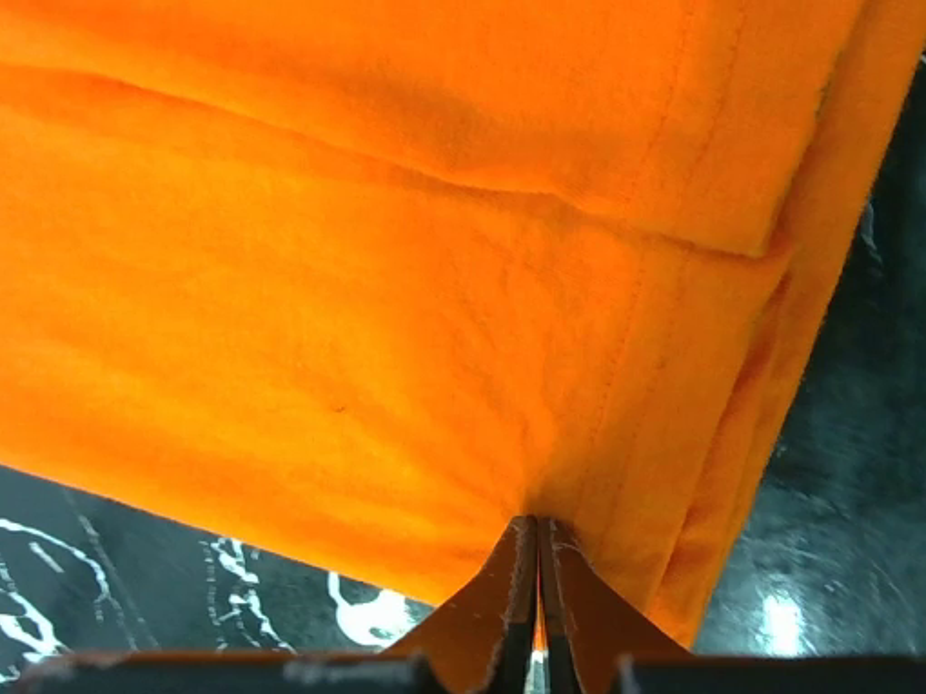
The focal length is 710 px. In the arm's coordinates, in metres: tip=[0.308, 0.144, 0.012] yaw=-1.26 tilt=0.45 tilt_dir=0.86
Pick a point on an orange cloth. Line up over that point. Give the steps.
Orange cloth: at (345, 286)
Where the gripper would land: (541, 525)
Offset right in the picture ≈ -0.036 m
Offset up in the picture ≈ 0.051 m
Picture right, in the arm's axes = (cos(yaw), sin(yaw)) = (cos(-1.26), sin(-1.26)) = (0.306, -0.952)
Picture up, in the arm's axes = (-sin(yaw), cos(yaw)) = (0.952, 0.306)
Move = offset right · picture right + offset up · picture up = -0.036 · (0.306, -0.952) + 0.051 · (0.952, 0.306) = (0.038, 0.050) m
Target = tip + move = (0.308, 0.144) + (0.038, 0.050) = (0.346, 0.194) m
Distance to move = √(0.038² + 0.050²) = 0.063 m
Lined up to begin with (within 0.02 m)? 0.063 ≥ 0.02, so no
